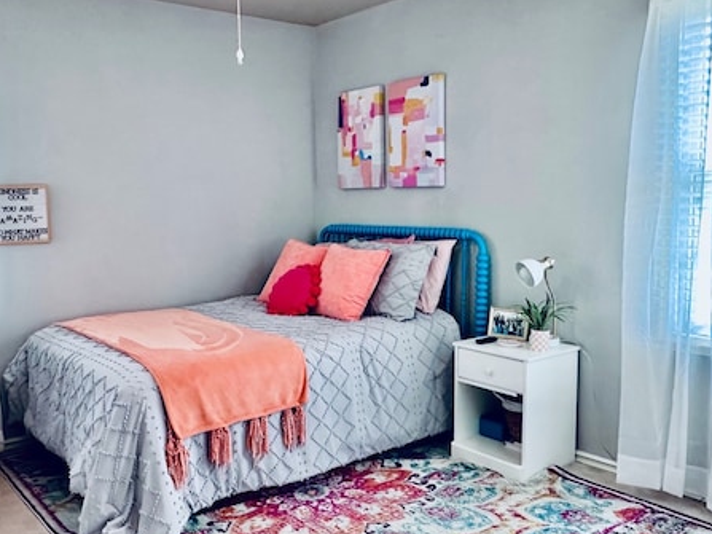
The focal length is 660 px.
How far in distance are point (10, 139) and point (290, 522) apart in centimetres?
254

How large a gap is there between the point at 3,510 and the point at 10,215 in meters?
1.58

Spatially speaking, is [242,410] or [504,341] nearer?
[242,410]

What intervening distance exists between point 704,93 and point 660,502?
175 centimetres

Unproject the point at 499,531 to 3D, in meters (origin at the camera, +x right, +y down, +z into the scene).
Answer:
(0.57, 1.06, 2.69)

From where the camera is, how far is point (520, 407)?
331cm

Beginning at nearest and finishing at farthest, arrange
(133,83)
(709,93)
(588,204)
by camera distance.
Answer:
1. (709,93)
2. (588,204)
3. (133,83)

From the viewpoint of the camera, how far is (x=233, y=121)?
443 cm

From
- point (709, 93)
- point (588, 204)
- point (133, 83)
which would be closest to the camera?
point (709, 93)

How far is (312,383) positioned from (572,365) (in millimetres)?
1301

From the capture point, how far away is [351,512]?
2858mm

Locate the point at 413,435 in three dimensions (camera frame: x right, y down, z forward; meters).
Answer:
(0.30, 0.88, 3.47)

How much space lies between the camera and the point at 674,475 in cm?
294

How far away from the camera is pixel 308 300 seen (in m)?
3.78

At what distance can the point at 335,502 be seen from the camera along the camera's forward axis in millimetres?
2949

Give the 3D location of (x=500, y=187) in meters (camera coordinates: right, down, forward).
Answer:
(0.80, -0.44, 3.66)

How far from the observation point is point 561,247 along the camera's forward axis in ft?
11.2

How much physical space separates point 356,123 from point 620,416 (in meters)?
2.46

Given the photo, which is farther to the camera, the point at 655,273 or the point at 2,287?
the point at 2,287

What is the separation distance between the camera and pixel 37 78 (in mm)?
3622

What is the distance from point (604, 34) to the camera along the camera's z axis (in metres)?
3.15

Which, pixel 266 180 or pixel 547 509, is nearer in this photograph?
pixel 547 509

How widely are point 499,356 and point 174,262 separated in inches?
85.6
